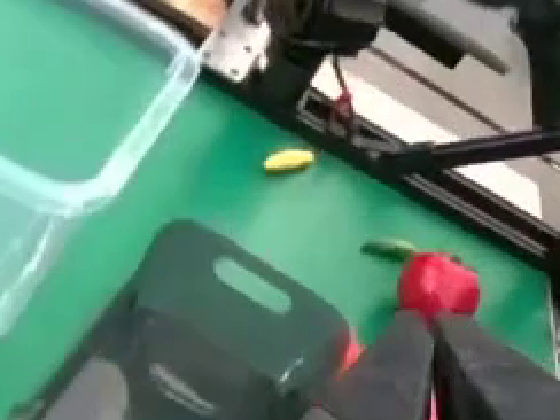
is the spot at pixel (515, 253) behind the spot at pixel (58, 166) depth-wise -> Yes
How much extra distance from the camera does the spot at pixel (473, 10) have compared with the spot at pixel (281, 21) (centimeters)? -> 39.8 centimeters
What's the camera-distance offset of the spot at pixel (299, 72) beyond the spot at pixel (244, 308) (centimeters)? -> 22.8 centimeters
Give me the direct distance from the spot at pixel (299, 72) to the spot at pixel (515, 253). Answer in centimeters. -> 30.7 centimeters
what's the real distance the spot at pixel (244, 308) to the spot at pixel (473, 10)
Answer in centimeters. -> 75.9 centimeters
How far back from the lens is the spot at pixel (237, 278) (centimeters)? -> 49.5 centimeters
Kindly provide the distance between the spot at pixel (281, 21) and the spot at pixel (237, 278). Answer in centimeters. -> 29.5 centimeters
